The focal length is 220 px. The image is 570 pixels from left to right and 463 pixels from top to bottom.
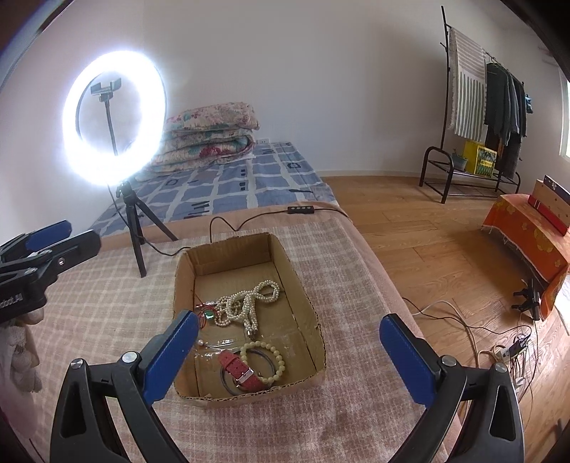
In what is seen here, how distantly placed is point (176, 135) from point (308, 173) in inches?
27.91

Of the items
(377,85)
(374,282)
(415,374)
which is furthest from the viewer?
(377,85)

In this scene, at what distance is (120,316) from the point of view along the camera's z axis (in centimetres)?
30.9

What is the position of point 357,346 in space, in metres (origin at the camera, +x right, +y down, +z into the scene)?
(0.097, 0.136, 0.269)

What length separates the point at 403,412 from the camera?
182 millimetres

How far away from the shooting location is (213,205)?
66.7 centimetres

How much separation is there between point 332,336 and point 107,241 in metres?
0.666

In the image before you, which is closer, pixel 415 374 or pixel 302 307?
pixel 415 374

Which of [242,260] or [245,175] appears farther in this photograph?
[245,175]

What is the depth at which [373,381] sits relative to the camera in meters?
0.226

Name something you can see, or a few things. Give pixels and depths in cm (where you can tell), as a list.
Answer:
- pearls (249, 303): 31.0 cm
- red strap (237, 370): 19.5 cm
- cream bead bracelet (274, 360)

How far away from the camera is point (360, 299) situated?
1.071 ft

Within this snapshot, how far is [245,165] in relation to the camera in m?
0.990

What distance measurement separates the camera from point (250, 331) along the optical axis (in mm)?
284

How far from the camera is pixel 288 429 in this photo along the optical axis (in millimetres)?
187

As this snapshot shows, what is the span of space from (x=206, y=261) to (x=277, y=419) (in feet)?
0.937

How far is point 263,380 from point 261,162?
1.001 m

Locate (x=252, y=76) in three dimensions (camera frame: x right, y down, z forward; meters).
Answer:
(-0.239, -1.178, 1.156)
